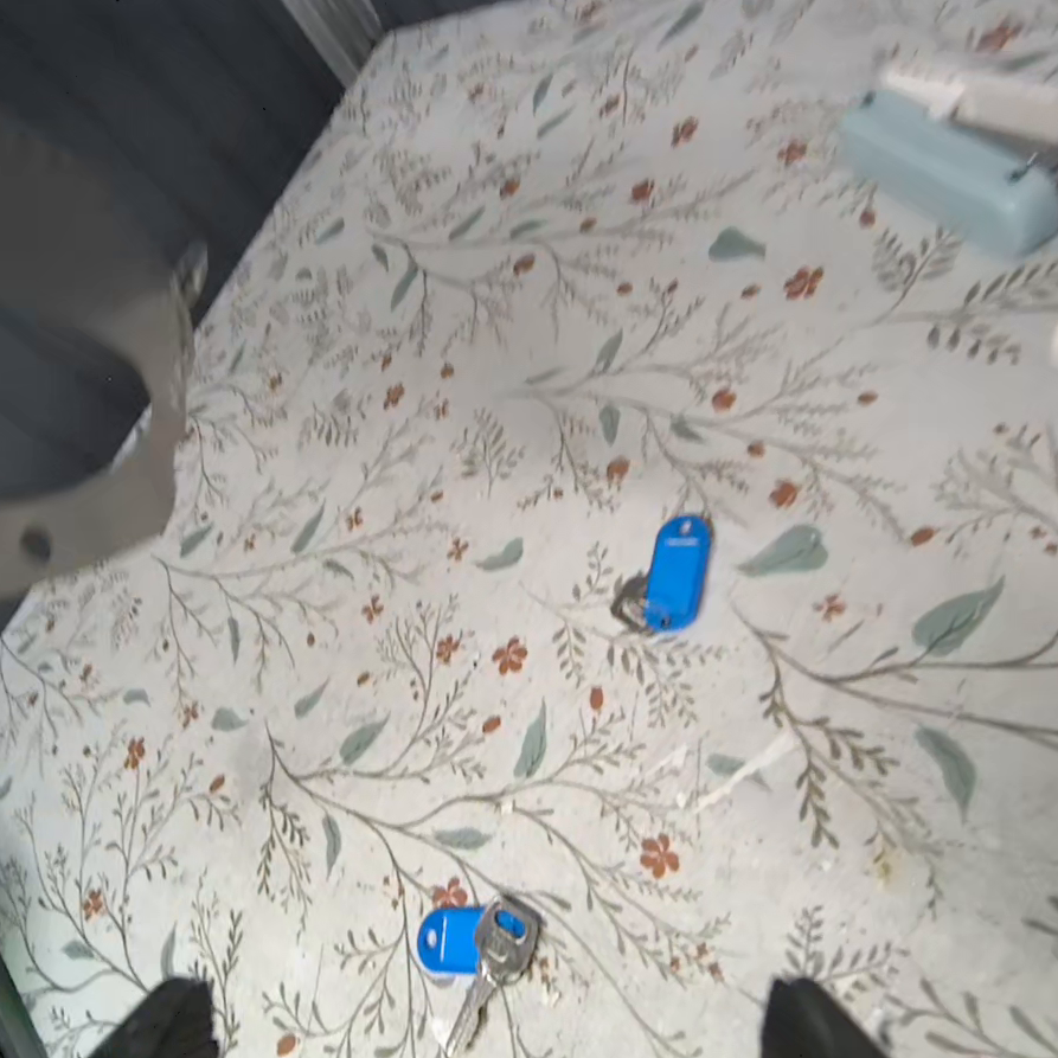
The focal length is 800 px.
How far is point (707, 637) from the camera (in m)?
0.304
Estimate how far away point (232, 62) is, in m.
0.718
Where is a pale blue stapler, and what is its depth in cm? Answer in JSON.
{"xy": [960, 141], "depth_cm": 30.3}
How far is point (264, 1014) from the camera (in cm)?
34.0
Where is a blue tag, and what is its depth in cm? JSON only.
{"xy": [684, 545], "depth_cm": 32.3}
